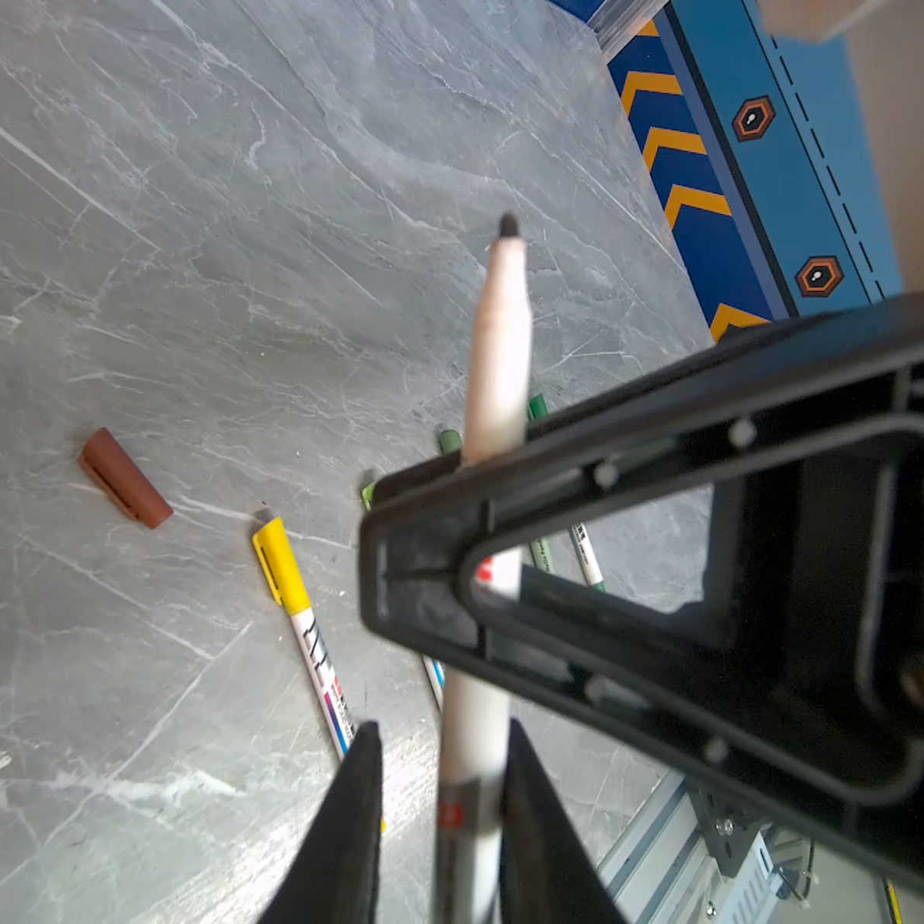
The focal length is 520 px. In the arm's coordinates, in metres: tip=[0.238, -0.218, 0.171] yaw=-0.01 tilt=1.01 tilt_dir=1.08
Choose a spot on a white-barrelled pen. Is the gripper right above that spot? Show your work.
White-barrelled pen: pixel (476, 704)
Where the gripper would land: (204, 712)
Error right in the picture ≈ -0.008 m (as if seen from straight overhead; perspective puts the point's pixel right of the landing spot)
Error up in the picture ≈ 0.008 m
Picture right, in the arm's axes = (cos(yaw), sin(yaw)) = (cos(-0.01), sin(-0.01)) = (1.000, -0.010)
Picture up, in the arm's axes = (-sin(yaw), cos(yaw)) = (0.010, 1.000)
Move = error right × picture right + error up × picture up = -0.008 × (1.000, -0.010) + 0.008 × (0.010, 1.000) = (-0.008, 0.008) m
Goal = tip + move = (0.238, -0.218) + (-0.008, 0.008) = (0.230, -0.210) m
Distance to move = √((-0.008)² + 0.008²) = 0.011 m
Lined up (within 0.02 m)? 0.011 < 0.02, so yes
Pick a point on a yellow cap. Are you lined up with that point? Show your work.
Yellow cap: pixel (270, 540)
Where the gripper would land: (204, 712)
Error right in the picture ≈ 0.016 m
Error up in the picture ≈ 0.066 m
Picture right, in the arm's axes = (cos(yaw), sin(yaw)) = (cos(-0.01), sin(-0.01)) = (1.000, -0.010)
Picture up, in the arm's axes = (-sin(yaw), cos(yaw)) = (0.010, 1.000)
Move = error right × picture right + error up × picture up = 0.016 × (1.000, -0.010) + 0.066 × (0.010, 1.000) = (0.017, 0.066) m
Goal = tip + move = (0.238, -0.218) + (0.017, 0.066) = (0.255, -0.152) m
Distance to move = √(0.017² + 0.066²) = 0.068 m
Lined up (within 0.02 m)? 0.068 ≥ 0.02, so no
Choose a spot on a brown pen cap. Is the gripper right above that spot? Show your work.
Brown pen cap: pixel (112, 470)
Where the gripper would land: (204, 712)
Error right in the picture ≈ -0.050 m
Error up in the picture ≈ 0.085 m
Picture right, in the arm's axes = (cos(yaw), sin(yaw)) = (cos(-0.01), sin(-0.01)) = (1.000, -0.010)
Picture up, in the arm's axes = (-sin(yaw), cos(yaw)) = (0.010, 1.000)
Move = error right × picture right + error up × picture up = -0.050 × (1.000, -0.010) + 0.085 × (0.010, 1.000) = (-0.049, 0.086) m
Goal = tip + move = (0.238, -0.218) + (-0.049, 0.086) = (0.189, -0.132) m
Distance to move = √((-0.049)² + 0.086²) = 0.099 m
Lined up (within 0.02 m)? 0.099 ≥ 0.02, so no
